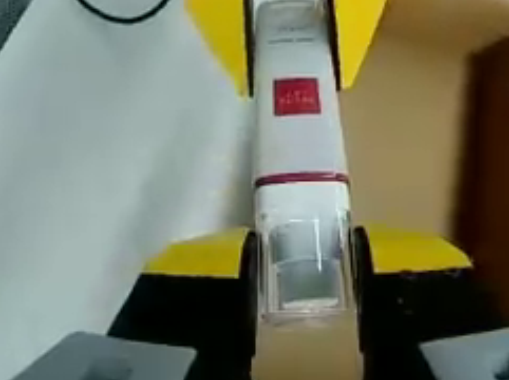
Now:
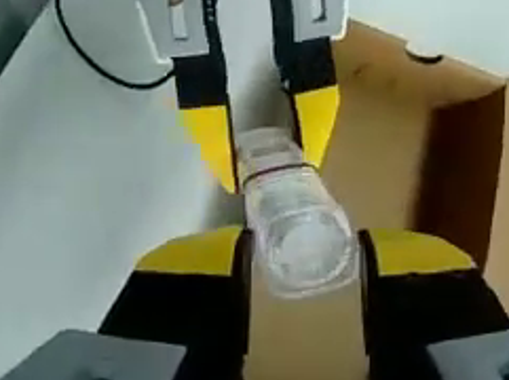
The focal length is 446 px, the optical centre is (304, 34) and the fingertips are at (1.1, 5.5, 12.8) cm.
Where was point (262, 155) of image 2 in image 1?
[287, 58]
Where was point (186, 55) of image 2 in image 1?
out of view
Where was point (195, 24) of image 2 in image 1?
out of view
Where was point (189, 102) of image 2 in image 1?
out of view
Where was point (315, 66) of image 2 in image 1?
out of view
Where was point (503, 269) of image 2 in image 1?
out of view
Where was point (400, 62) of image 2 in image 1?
out of view
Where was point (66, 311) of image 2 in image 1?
[74, 302]
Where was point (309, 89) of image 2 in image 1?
out of view
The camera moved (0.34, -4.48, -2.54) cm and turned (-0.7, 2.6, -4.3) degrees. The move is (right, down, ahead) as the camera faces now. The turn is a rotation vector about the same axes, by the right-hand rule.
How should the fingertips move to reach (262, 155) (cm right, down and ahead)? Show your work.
In image 1: (287, 58)
Lens distortion: small
Without the rotation = (287, 58) rotated by (0.7, -2.6, 4.3) degrees = (265, 50)
Shift in y = 50 - 155 = -105 px
Pixels from centre = 50 - 34 = 16 px
Depth = (focal length * move down - pixels from centre * move ahead) / shift = (446 * (-4.48) - 16 * (-2.54)) / (-105) = (-1998.08 - (-40.64)) / (-105) = -1957.44 / (-105) = 18.6 cm
Right of the camera = (x - centre x) * depth / focal length = (262 - 304) * 18.6 / 446 = -1.8 cm
Down from the camera = (y - centre y) * depth / focal length = (155 - 34) * 18.6 / 446 = 5.0 cm
Offset = (right, down, depth) - fingertips = (-1.8, 5.0, 18.6) - (1.1, 5.5, 12.8) = (-2.9, -0.5, 5.8) cm
Between the fingers? no
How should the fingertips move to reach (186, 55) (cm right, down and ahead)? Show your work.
In image 1: out of view, so can't triangulate
Depth by eye ~ 17.8 cm
Right of the camera = (x - centre x) * depth / focal length = (186 - 304) * 17.8 / 446 = -4.7 cm
Down from the camera = (y - centre y) * depth / focal length = (55 - 34) * 17.8 / 446 = 0.8 cm
Offset = (right, down, depth) - fingertips = (-4.7, 0.8, 17.8) - (1.1, 5.5, 12.8) = (-5.8, -4.7, 5.0) cm
Between the fingers? no
